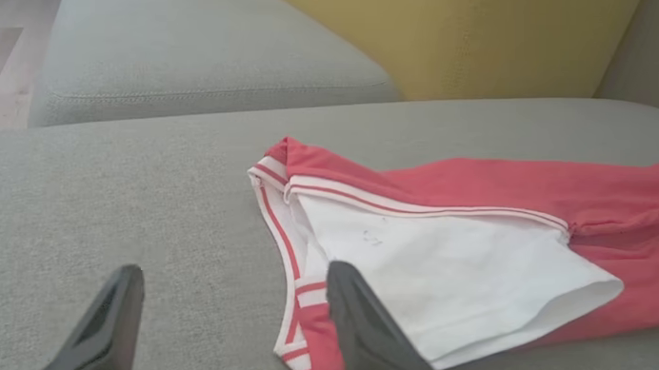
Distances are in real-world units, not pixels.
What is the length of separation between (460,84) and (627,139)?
269 millimetres

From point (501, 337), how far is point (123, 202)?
24.0 centimetres

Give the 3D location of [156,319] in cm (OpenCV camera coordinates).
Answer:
(-8.9, 7.0, 22.9)

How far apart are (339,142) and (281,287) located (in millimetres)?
194

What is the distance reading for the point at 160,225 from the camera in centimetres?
28.9

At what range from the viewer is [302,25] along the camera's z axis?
921mm

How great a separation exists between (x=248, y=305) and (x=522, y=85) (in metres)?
0.676

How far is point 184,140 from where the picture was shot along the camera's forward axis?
0.402m

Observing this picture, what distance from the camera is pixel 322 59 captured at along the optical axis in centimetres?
76.8

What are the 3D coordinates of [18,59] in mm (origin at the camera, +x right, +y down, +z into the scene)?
(-1163, -485, 1583)

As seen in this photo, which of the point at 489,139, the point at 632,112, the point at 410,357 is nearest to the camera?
the point at 410,357

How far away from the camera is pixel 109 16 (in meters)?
0.825

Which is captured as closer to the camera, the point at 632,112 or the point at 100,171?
the point at 100,171

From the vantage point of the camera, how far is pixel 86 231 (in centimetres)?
27.4

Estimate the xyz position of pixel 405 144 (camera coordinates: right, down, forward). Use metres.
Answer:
(0.065, -0.036, 0.443)

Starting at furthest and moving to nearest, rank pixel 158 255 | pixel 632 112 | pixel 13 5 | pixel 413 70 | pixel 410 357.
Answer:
pixel 13 5
pixel 413 70
pixel 632 112
pixel 158 255
pixel 410 357

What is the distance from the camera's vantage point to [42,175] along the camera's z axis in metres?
0.322

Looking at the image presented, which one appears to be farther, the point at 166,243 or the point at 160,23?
the point at 160,23

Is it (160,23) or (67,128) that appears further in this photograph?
(160,23)

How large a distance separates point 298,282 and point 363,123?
257 mm

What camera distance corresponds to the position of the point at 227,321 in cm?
23.7

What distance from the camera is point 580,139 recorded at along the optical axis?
1.707 feet

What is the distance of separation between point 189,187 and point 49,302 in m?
0.133
